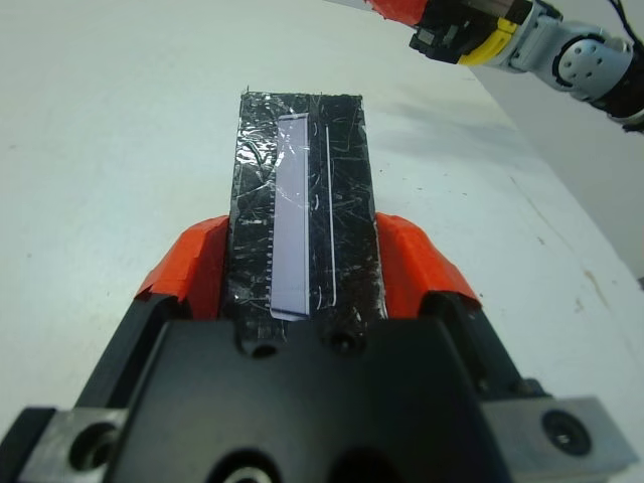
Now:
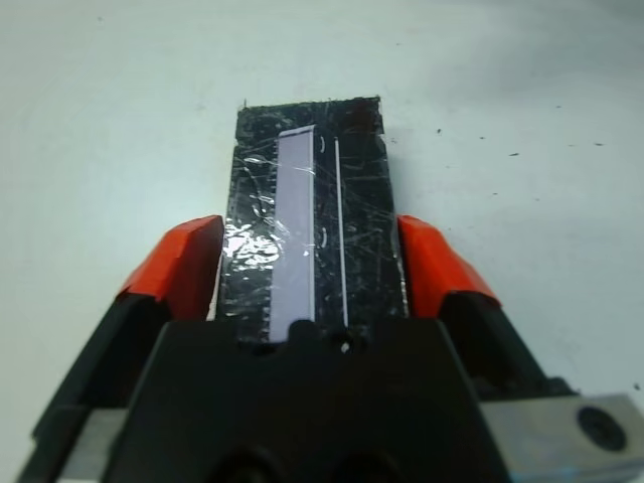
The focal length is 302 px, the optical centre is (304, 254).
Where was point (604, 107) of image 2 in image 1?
[456, 175]
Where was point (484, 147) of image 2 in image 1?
[393, 177]
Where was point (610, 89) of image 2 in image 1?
[461, 170]
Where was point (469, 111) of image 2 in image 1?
[388, 163]
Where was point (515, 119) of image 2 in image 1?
[410, 170]
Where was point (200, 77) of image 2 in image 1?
hidden
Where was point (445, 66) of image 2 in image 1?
[378, 145]
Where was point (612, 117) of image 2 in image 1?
[459, 179]
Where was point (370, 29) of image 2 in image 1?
hidden
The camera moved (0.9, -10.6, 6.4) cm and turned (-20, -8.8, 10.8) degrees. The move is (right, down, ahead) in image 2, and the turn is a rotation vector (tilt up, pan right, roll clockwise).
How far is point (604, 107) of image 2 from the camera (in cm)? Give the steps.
Match in image 1: (456, 175)
Lens distortion: too large to triangulate
Estimated depth ≈ 12.5 cm
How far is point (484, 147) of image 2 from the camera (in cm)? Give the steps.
Match in image 1: (393, 177)
Lens distortion: small
With the camera's turn undone = (393, 177) rotated by (20, 8.8, -10.8) degrees = (437, 12)
Disparity in y = 12 - 147 = -135 px
Pixels from centre = 12 - 254 = -242 px
Depth = (focal length × move down - pixels from centre × move ahead) / disparity = (302 × (-10.6) - (-242) × 6.4) / (-135) = (-3201.2 - (-1548.8)) / (-135) = -1652.4 / (-135) = 12.2 cm
